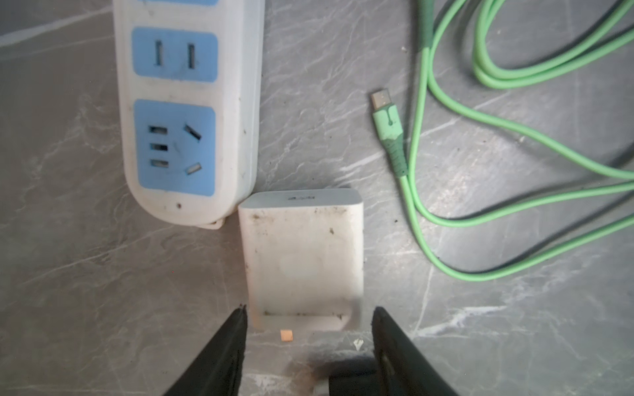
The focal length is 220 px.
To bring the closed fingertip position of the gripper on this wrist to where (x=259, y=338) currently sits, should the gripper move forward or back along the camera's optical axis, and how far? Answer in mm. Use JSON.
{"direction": "forward", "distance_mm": 47}

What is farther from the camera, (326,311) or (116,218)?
(116,218)

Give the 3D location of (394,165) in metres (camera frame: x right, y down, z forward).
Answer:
(0.041, -0.013, 0.109)

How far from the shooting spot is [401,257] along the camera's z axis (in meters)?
0.124

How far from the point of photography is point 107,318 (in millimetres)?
148

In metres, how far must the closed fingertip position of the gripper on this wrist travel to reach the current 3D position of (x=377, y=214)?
0.059

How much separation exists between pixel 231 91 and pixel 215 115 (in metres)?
0.011

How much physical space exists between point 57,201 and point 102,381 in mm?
127

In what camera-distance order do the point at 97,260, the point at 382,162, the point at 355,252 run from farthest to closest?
the point at 97,260 > the point at 382,162 > the point at 355,252

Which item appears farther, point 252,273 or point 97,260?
point 97,260

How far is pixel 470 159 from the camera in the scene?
110mm

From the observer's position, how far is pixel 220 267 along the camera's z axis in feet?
0.438

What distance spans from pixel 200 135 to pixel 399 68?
93 mm

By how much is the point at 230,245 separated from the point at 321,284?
62 millimetres

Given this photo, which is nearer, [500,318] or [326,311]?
[326,311]

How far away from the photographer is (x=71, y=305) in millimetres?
148

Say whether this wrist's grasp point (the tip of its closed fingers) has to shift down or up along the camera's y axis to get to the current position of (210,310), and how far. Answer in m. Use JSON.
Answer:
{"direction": "down", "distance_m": 0.018}

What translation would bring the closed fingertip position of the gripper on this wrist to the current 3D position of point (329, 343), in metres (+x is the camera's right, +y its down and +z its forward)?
(0.012, 0.037, 0.043)

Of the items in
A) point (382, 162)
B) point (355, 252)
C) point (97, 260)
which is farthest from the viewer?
point (97, 260)

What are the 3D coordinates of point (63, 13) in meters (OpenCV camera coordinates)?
(-0.123, -0.085, 0.110)

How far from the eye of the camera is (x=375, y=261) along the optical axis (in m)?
0.125

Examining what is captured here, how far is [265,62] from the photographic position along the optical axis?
108 mm

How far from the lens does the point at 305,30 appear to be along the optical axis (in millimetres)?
104

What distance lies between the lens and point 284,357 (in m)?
0.144

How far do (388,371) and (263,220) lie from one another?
0.071m

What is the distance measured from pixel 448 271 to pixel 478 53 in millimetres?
99

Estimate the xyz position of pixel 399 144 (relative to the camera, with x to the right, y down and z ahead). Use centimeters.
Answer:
(4.2, -2.2, 10.6)
